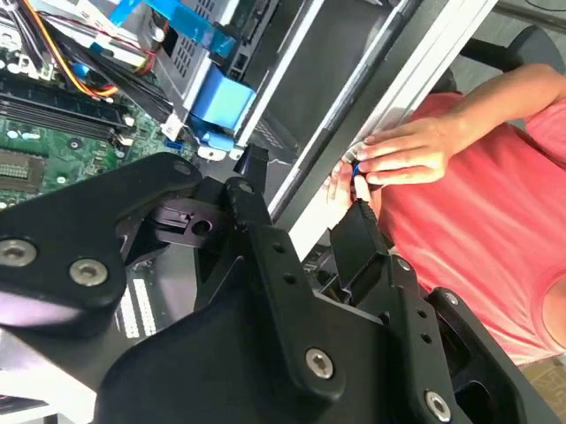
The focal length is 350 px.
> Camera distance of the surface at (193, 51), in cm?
Roughly 20.0 centimeters.
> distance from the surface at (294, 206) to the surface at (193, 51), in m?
Roughly 0.119 meters.
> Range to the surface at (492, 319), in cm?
Roughly 63.1 centimeters.
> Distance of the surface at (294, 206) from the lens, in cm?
Roughly 25.3 centimeters.
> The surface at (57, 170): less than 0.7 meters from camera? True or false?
True.
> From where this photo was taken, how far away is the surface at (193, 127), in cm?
Roughly 20.2 centimeters.
